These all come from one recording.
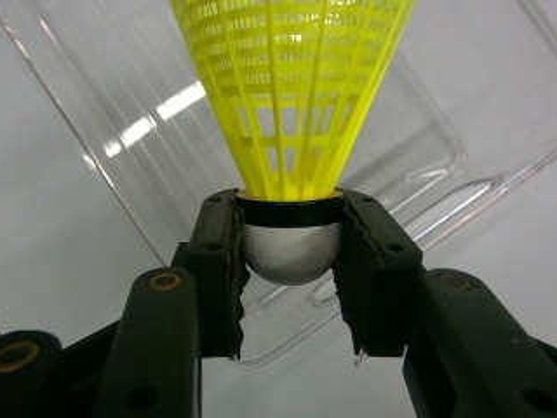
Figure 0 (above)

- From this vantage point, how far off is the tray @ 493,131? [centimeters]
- 21.2 cm
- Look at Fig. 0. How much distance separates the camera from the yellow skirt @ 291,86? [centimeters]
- 8.0 cm
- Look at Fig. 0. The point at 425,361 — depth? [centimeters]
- 7.1 cm
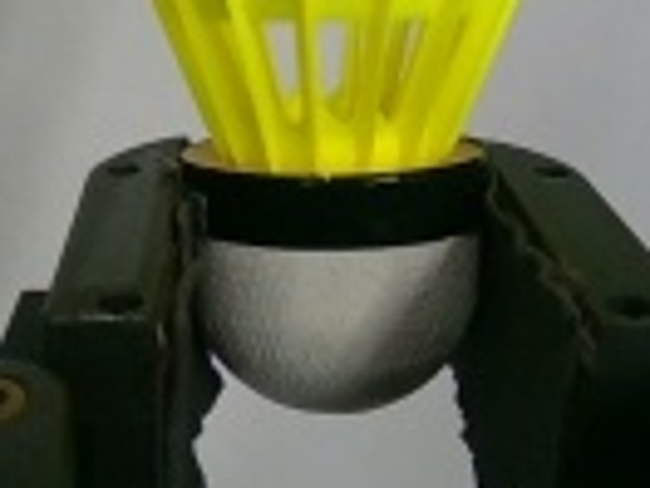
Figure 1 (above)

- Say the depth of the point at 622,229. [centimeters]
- 9.0 cm
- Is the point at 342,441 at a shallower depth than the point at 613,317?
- No
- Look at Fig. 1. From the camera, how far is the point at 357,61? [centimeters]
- 8.6 cm
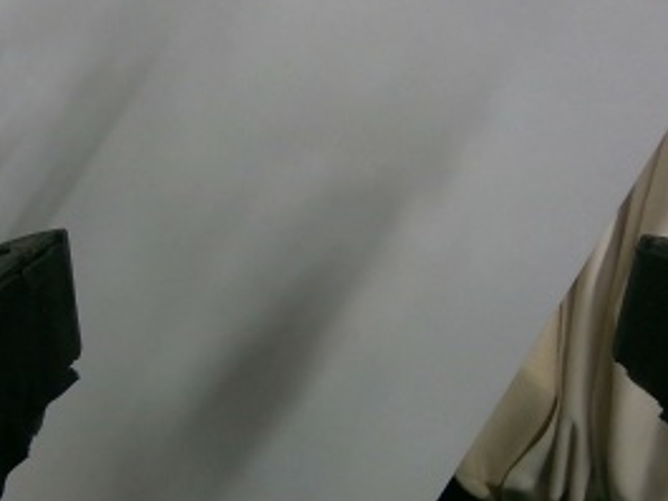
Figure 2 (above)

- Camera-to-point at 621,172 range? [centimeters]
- 18.3 cm
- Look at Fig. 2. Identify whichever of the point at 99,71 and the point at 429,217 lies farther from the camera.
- The point at 429,217
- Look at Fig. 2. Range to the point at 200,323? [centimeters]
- 15.7 cm
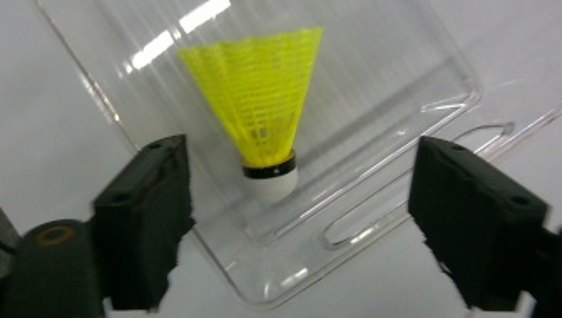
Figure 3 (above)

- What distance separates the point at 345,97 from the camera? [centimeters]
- 19.4 cm
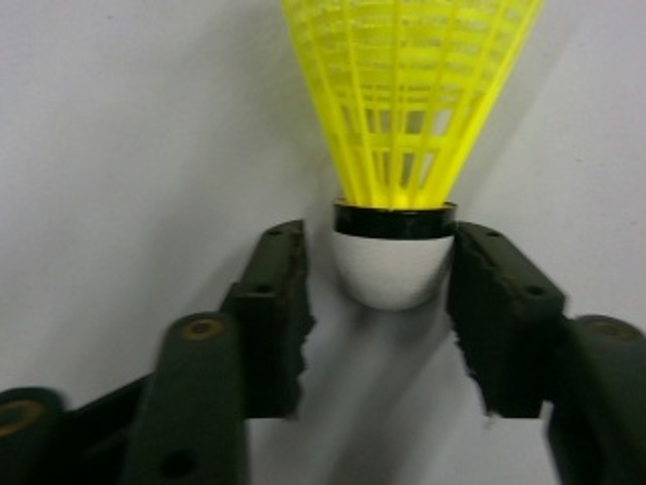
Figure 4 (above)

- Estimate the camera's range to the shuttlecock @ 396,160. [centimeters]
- 7.9 cm
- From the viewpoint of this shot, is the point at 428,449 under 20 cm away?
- Yes
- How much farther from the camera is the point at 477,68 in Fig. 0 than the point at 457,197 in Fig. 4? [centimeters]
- 10.4 cm
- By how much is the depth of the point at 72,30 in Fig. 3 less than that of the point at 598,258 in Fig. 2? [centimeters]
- 2.8 cm
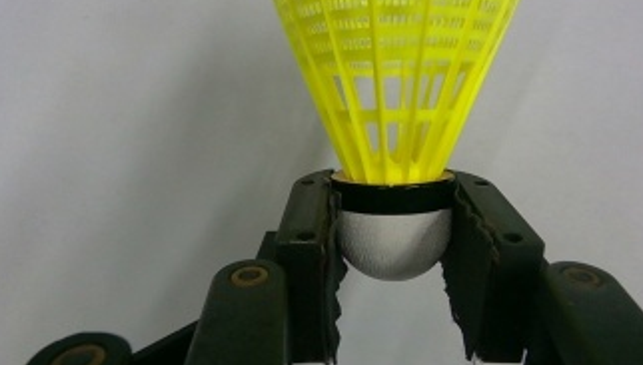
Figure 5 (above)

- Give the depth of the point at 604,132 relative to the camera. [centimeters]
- 15.5 cm
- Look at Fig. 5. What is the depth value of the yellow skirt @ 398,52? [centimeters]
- 7.7 cm
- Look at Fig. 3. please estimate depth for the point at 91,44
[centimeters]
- 18.3 cm
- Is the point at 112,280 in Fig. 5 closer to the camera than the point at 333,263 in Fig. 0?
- No
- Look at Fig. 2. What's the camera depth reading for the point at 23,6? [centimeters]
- 13.7 cm
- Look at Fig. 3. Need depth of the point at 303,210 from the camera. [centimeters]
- 19.7 cm
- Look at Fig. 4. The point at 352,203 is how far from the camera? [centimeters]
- 8.4 cm
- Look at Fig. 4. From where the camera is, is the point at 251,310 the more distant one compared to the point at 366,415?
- No
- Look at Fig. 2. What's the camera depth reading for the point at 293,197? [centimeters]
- 15.9 cm
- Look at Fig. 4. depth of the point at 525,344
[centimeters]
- 6.5 cm
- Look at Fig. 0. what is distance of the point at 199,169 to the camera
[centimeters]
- 19.2 cm
